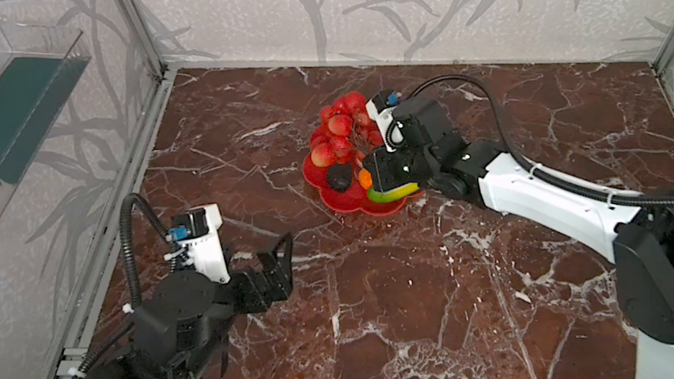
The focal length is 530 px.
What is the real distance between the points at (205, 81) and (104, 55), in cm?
21.6
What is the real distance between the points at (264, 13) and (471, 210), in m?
0.615
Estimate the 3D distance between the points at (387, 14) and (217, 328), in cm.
77.2
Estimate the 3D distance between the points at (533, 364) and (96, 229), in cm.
83.3
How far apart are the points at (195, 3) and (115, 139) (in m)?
0.332
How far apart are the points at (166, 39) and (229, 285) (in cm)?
77.7
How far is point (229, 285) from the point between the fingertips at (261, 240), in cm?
10.8
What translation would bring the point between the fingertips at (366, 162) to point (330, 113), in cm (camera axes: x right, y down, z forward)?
-6.5, -8.2, 5.0
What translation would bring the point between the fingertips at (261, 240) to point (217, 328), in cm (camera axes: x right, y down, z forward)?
-1.5, 6.2, -13.9
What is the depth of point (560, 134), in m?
1.120
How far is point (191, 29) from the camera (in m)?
1.202
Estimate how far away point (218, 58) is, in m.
1.265
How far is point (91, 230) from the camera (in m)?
1.015
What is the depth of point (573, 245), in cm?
95.2
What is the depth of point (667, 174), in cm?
105.6
